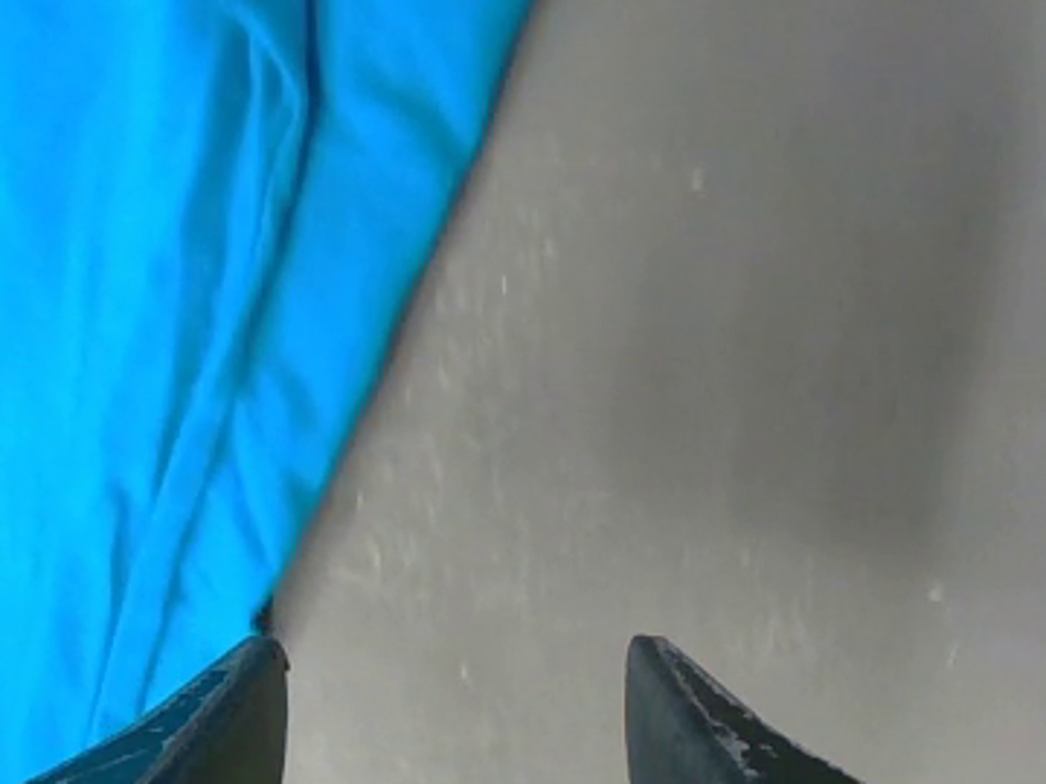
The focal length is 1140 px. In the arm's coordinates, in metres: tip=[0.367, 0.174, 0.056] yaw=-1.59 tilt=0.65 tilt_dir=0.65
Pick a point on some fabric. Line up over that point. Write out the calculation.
Fabric: pixel (85, 103)
Going straight down, the gripper lands at: (561, 550)
Gap right in the picture: about -0.072 m
Gap up in the picture: about 0.067 m
Picture right, in the arm's axes = (cos(yaw), sin(yaw)) = (cos(-1.59), sin(-1.59)) = (-0.019, -1.000)
Picture up, in the arm's axes = (-sin(yaw), cos(yaw)) = (1.000, -0.019)
Move = gap right * picture right + gap up * picture up = -0.072 * (-0.019, -1.000) + 0.067 * (1.000, -0.019) = (0.068, 0.071) m
Target = tip + move = (0.367, 0.174) + (0.068, 0.071) = (0.435, 0.245) m
Length of the move = sqrt(0.068^2 + 0.071^2) = 0.098 m
Lined up before moving (within 0.02 m)? 0.098 >= 0.02, so no
